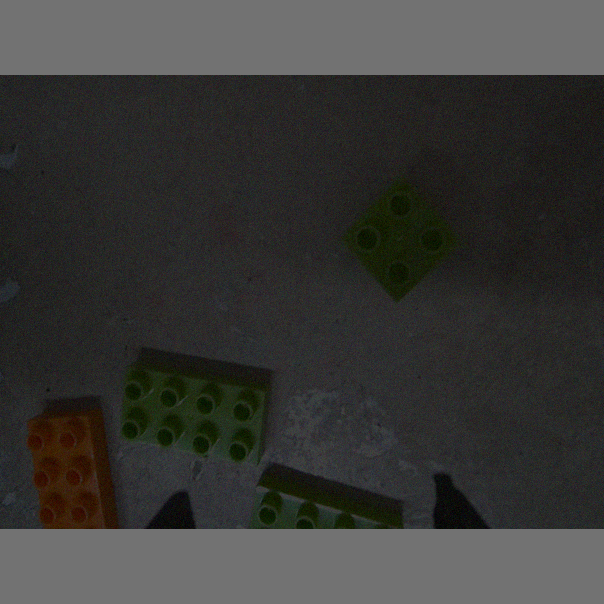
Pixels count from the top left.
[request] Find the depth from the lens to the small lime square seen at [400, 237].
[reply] 15.3cm.
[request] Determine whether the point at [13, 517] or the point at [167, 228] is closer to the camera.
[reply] The point at [167, 228].
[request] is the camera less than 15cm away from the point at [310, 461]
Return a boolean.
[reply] False
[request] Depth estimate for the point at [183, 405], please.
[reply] 18.7cm.
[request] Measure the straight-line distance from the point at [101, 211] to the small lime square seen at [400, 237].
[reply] 13.4cm.
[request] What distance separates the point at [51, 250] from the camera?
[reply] 19.9cm.
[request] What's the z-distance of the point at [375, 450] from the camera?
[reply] 18.6cm.
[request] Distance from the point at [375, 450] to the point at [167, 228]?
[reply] 12.8cm.
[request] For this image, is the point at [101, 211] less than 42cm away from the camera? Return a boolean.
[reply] True
